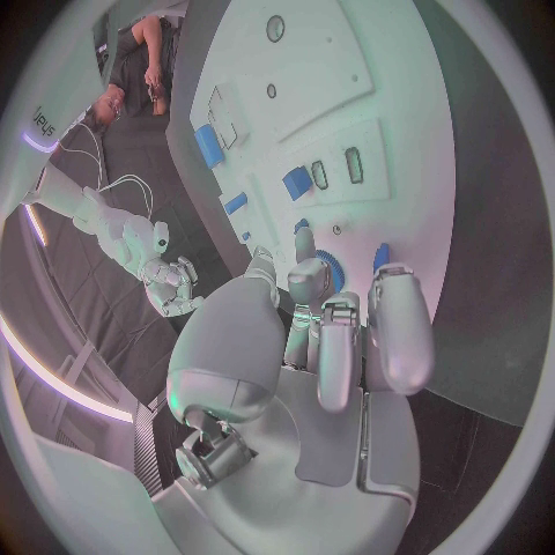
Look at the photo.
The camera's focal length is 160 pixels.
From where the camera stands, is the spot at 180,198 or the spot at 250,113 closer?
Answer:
spot at 250,113
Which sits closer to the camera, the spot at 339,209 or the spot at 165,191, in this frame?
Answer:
spot at 339,209
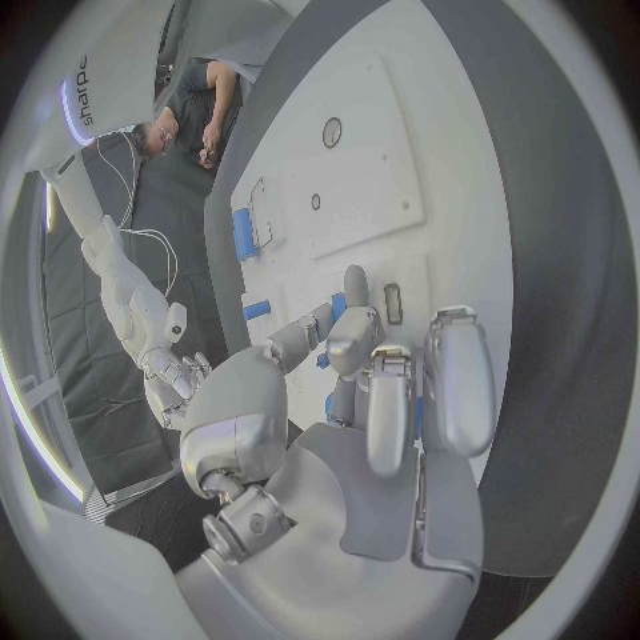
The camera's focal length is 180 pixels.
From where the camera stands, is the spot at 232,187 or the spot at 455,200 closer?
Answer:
spot at 455,200
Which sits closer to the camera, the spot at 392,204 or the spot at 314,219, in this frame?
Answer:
spot at 392,204
